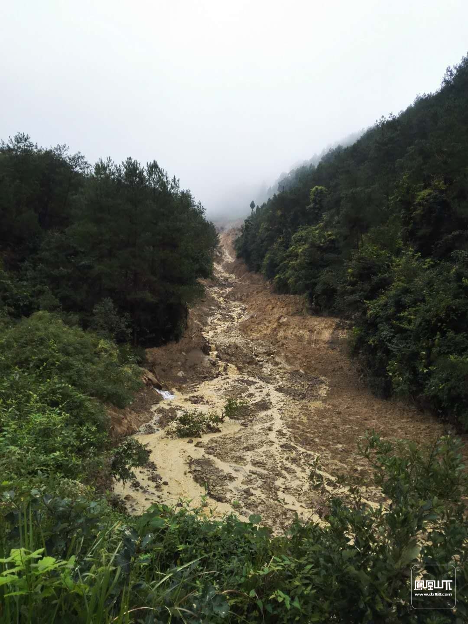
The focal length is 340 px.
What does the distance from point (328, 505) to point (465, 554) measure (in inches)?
35.4

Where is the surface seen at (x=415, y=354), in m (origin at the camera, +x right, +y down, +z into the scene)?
(6.65, 1.55, 12.30)

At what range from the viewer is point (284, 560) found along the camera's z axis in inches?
99.3

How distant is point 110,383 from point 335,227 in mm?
25699

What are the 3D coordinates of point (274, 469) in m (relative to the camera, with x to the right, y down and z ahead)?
(1.06, 4.06, 8.67)

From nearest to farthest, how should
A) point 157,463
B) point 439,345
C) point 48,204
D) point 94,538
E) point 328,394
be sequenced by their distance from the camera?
point 94,538 → point 157,463 → point 439,345 → point 328,394 → point 48,204

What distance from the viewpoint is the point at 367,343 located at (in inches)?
601

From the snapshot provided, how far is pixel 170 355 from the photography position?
59.5 ft

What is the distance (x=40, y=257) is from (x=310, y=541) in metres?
19.6

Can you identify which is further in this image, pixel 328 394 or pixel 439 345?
pixel 328 394

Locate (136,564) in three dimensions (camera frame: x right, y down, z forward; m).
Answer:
(-0.64, 1.66, 2.20)

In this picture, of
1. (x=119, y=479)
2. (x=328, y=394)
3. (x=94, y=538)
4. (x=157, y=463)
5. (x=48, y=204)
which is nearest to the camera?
(x=94, y=538)

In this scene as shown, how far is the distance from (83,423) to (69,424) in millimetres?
497

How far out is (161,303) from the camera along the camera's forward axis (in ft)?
61.6

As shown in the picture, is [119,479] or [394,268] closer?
[119,479]

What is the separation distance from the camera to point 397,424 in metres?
11.4

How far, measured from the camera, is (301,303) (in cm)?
2723

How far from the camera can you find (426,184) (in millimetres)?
20875

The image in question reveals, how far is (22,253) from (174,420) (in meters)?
14.0

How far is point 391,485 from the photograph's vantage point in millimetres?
2434

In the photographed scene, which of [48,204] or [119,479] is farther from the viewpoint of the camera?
[48,204]

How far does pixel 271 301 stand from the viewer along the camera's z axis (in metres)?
32.0

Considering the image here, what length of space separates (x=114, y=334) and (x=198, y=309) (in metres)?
16.3
